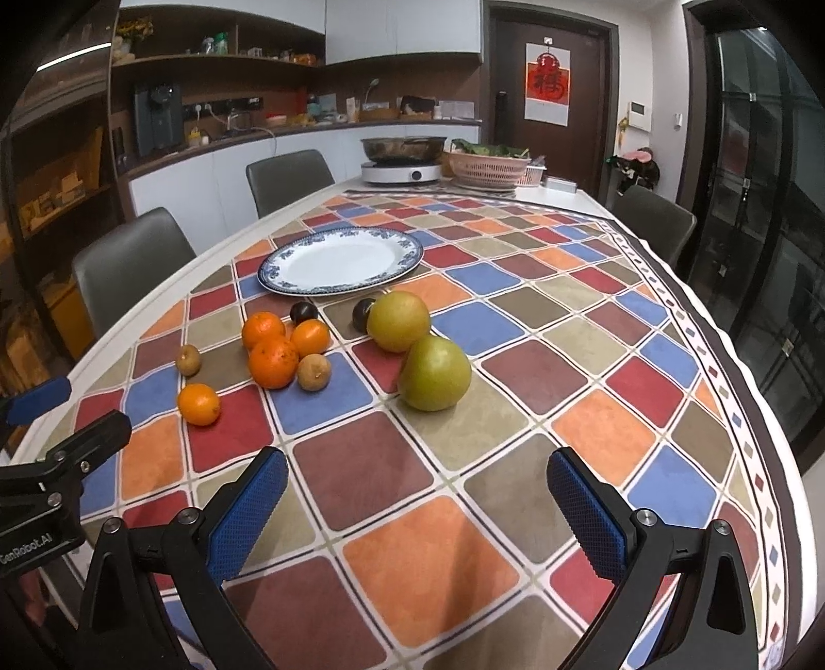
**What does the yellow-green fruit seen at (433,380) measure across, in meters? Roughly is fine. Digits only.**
0.04

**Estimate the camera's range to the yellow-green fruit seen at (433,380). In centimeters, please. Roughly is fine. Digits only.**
19

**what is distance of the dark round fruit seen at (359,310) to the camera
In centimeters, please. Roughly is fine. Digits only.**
27

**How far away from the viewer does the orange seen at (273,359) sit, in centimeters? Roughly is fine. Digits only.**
21

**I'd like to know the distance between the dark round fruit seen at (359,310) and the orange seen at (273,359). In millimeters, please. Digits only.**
91

